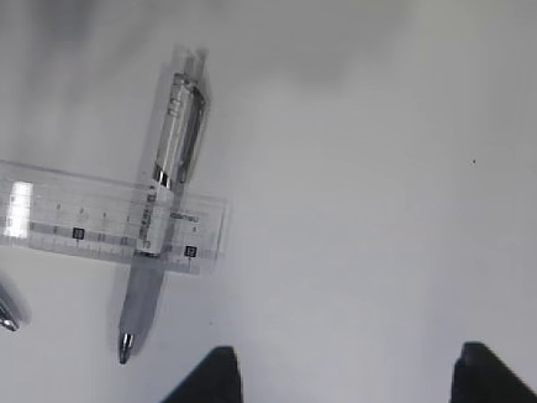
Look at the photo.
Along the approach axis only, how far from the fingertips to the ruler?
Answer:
162mm
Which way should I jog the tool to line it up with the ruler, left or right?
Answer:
Left
